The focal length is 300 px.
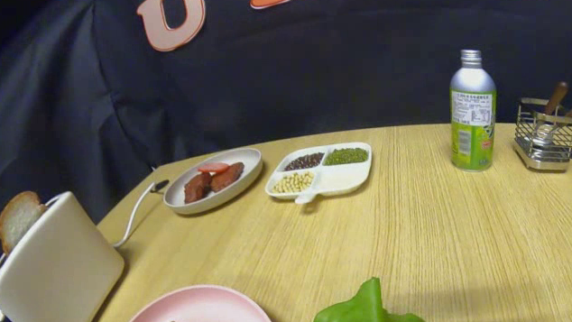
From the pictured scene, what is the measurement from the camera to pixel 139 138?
1081 mm

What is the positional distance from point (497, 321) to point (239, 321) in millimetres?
223

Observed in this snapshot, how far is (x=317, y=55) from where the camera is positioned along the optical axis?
680 millimetres

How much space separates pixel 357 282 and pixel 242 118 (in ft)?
2.378

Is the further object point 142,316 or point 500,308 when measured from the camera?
point 142,316

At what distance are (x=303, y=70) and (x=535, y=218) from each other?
2.055 ft

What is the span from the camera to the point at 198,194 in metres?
0.519

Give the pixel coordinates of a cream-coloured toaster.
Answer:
(56, 274)

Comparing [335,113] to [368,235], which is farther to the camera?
[335,113]

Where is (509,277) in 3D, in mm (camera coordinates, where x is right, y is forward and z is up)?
(187, 179, -105)

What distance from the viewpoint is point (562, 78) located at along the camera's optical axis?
433 millimetres

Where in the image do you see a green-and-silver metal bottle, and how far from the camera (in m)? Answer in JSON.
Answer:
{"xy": [473, 113], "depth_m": 0.311}

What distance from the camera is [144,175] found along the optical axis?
111.8 cm

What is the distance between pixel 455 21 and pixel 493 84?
32.1 cm

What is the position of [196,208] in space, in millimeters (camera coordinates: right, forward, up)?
(-152, 477, -81)

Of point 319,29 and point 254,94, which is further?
point 254,94

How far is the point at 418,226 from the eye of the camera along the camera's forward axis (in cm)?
28.5

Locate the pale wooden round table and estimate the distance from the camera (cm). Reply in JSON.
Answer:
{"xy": [552, 279], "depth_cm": 15.4}

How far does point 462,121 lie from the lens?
32.7cm

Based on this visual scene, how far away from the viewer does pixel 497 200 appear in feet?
0.904
